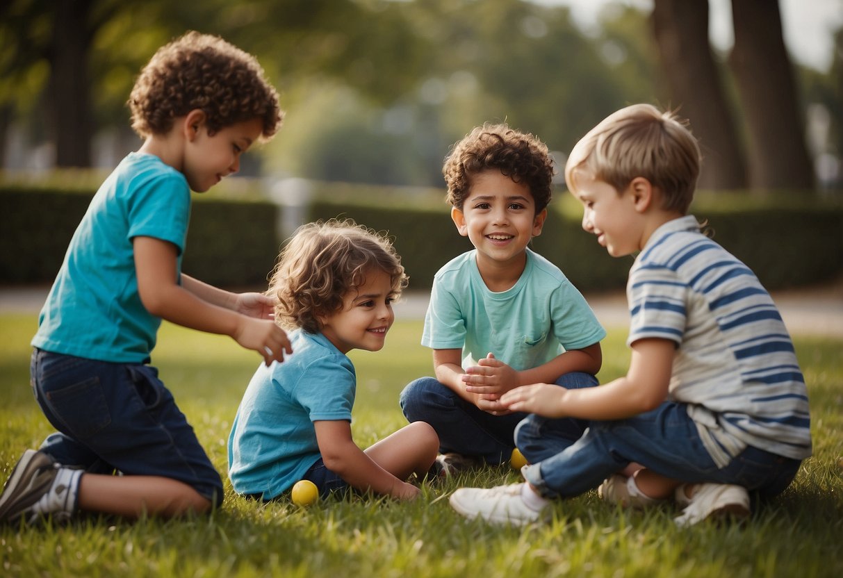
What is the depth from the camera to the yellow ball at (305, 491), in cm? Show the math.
Opposite edges: (290, 493), (319, 493)
Physical span across the view ≈ 10.5 cm
Span in the image = 319 − 290 = 29 px
Focal length ≈ 810 px
Depth = focal length × physical span ÷ span in the image = 810 × 10.5 ÷ 29 = 293.3 cm
